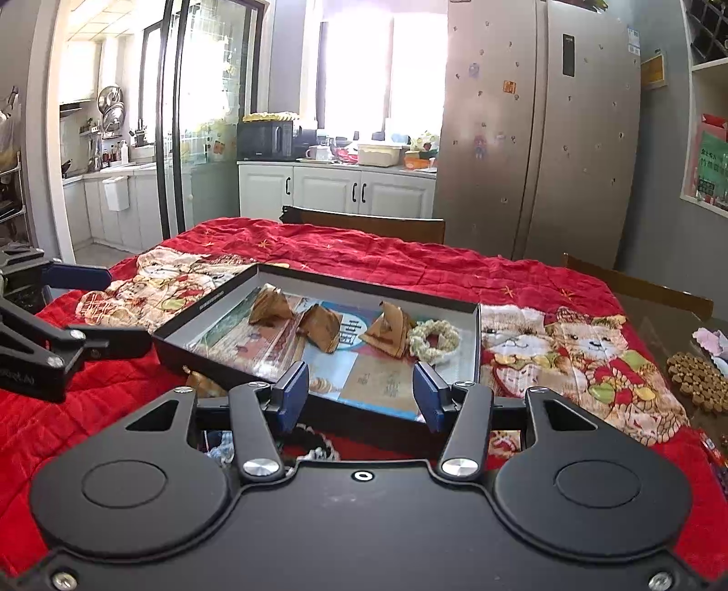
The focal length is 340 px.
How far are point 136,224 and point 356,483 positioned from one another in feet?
10.463

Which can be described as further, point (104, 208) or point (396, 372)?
point (104, 208)

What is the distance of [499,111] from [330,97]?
147.5 centimetres

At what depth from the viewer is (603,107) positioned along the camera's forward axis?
102.4cm

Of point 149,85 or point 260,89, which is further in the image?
point 149,85

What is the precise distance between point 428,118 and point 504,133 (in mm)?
946

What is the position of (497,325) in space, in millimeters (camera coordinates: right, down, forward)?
(184, 53, 435)

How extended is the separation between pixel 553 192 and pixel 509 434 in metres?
1.332

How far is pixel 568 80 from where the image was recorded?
1.039m

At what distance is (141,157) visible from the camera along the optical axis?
286.1cm

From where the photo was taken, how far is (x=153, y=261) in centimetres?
57.0

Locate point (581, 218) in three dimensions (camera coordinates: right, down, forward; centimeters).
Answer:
(96.8, -29.8, 125.3)

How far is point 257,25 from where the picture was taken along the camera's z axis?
194.2 cm

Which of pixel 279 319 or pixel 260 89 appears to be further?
pixel 260 89

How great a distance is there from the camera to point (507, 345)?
0.396 m

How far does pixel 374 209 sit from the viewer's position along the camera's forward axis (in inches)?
76.70

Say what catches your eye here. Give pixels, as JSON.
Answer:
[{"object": "cream braided cord ring", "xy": [434, 341]}]

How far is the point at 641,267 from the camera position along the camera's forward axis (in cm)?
108.0
